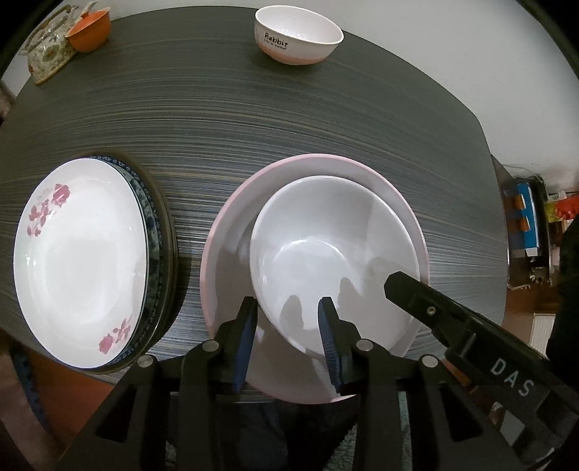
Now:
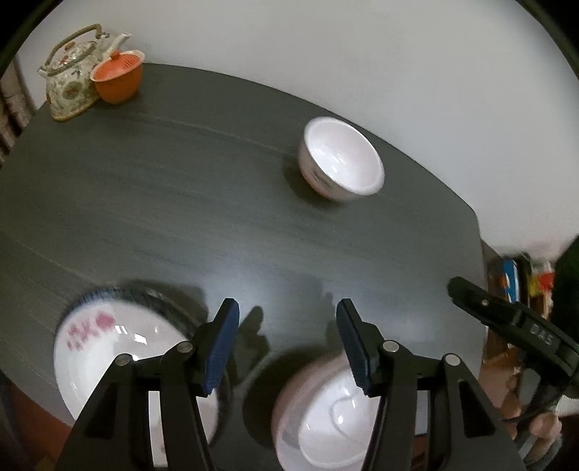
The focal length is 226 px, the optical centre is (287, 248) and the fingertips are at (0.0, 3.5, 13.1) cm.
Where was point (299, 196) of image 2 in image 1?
[262, 66]
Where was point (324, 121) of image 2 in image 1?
[274, 6]
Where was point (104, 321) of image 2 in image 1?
[61, 196]
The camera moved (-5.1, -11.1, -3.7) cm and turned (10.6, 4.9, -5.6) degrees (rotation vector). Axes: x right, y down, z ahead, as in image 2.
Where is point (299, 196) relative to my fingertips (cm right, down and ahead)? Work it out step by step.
Match in image 1: (262, 66)
Lens distortion: too large to triangulate
Depth by eye ≈ 26.1 cm
Right of the camera = (x − centre x) × depth ÷ focal length = (299 − 287) × 26.1 ÷ 226 = 1.4 cm
Down from the camera = (y − centre y) × depth ÷ focal length = (196 − 248) × 26.1 ÷ 226 = -6.0 cm
Offset = (right, down, depth) − fingertips = (1.4, -6.0, 26.1) − (0.0, 3.5, 13.1) = (1.4, -9.5, 13.0) cm
Between the fingers? no
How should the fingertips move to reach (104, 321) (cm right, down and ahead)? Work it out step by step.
Match in image 1: (61, 196)
Lens distortion: too large to triangulate
Depth by eye ≈ 14.0 cm
Right of the camera ≈ -16.0 cm
Down from the camera ≈ 6.4 cm
Offset = (right, down, depth) − fingertips = (-16.0, 6.4, 14.0) − (0.0, 3.5, 13.1) = (-16.0, 2.9, 0.9) cm
Between the fingers? no
